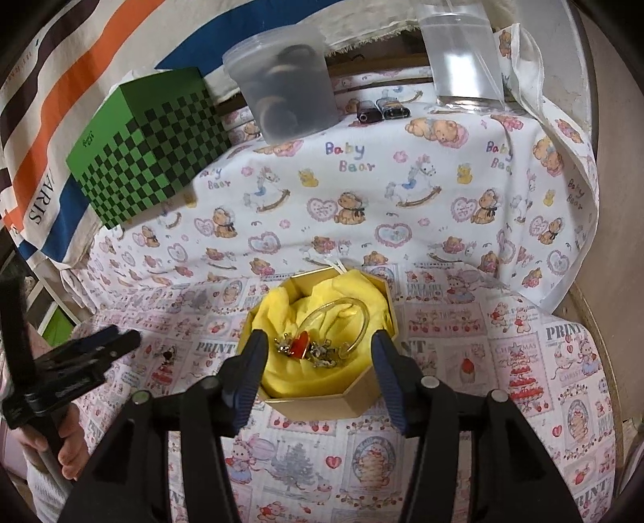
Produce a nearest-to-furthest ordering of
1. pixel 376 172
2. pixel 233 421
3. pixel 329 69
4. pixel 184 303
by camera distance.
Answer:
1. pixel 233 421
2. pixel 376 172
3. pixel 329 69
4. pixel 184 303

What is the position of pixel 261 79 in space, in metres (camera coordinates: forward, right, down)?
(0.156, -0.049, -0.162)

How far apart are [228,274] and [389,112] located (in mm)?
266

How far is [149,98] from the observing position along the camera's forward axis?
0.488 feet

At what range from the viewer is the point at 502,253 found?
0.194 m

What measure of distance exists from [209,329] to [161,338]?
82 mm

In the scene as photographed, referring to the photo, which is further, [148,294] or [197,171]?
[148,294]

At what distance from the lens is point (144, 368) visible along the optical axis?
0.765 ft

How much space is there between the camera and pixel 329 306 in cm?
21.4

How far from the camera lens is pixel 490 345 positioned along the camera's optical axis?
159mm

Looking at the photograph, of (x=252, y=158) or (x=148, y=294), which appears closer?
(x=252, y=158)

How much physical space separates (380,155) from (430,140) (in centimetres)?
4.2

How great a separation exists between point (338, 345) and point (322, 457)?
0.086 m

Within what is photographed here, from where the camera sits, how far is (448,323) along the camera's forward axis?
185 mm

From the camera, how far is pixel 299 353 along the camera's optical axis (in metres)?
0.183

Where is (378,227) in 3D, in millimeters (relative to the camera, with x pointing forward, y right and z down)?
(227, 56, -42)

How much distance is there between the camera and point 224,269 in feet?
0.995
